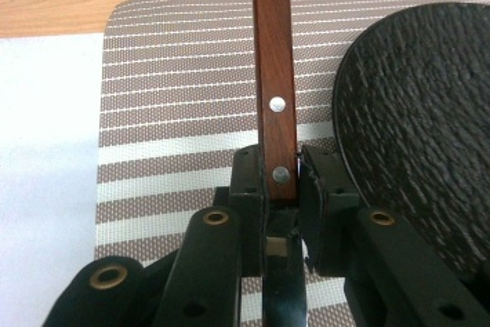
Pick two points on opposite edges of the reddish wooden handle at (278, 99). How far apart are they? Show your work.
Real size ≈ 1.2 cm
Endpoints: (257, 100), (294, 99)
Apparent size = √((294 - 257)² + (100 - 99)²) = 37 px
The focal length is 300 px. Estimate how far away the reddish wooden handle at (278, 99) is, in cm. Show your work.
Depth = focal length · real size / apparent size = 300 · 1.2 / 37 = 9.7 cm
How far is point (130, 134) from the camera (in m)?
0.178
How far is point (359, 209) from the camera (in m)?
0.075
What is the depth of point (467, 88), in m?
0.191
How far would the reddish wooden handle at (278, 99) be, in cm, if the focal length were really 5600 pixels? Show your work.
Depth = focal length · real size / apparent size = 5600 · 1.2 / 37 = 181.6 cm
